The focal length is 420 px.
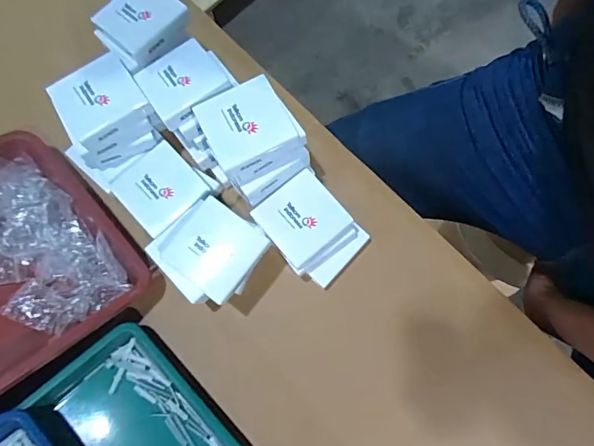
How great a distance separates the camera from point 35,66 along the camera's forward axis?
779 millimetres

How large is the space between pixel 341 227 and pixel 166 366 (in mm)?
260

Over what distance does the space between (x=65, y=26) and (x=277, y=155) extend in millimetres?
573

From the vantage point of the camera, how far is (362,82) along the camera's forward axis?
1.416 meters

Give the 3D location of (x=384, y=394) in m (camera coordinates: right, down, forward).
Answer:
(0.115, 0.224, 0.540)

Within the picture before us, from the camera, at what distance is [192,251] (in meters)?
0.445

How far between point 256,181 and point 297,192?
51 mm

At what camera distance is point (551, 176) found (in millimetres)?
436

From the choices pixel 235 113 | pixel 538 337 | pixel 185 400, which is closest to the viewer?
pixel 235 113

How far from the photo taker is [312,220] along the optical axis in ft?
1.543

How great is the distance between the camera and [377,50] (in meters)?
1.480

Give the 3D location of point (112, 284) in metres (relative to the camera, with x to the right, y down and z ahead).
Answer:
(-0.220, 0.074, 0.506)

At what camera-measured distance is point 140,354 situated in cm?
49.0

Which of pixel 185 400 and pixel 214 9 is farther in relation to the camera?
pixel 214 9

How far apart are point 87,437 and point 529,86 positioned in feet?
1.992

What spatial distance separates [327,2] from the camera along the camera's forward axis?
153.0 centimetres

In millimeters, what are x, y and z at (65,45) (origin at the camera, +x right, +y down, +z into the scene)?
(-427, -328, 788)

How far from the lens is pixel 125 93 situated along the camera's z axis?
18.44 inches

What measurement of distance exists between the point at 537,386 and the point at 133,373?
0.499m

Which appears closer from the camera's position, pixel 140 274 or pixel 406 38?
pixel 140 274

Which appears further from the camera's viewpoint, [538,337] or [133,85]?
[538,337]

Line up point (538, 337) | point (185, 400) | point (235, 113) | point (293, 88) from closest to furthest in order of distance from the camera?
point (235, 113) < point (185, 400) < point (538, 337) < point (293, 88)

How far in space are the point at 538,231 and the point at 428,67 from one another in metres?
1.121
